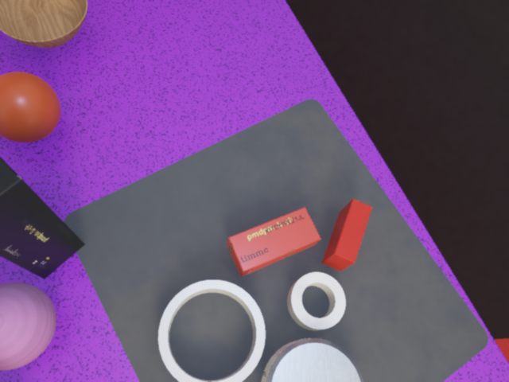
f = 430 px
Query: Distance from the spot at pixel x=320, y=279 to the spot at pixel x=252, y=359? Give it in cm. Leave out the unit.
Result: 9.5
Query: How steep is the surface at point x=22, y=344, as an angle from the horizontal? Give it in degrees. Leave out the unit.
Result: 50
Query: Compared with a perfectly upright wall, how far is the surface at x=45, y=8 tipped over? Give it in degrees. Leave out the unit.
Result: 39
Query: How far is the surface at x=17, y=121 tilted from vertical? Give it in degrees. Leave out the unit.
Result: 36
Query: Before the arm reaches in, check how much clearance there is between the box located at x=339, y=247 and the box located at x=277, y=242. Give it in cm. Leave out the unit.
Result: 1.3
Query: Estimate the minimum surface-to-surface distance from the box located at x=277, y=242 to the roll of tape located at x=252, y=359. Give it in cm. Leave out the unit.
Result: 1.3
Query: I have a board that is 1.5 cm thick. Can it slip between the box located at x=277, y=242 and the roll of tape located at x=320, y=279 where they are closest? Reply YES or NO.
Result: YES
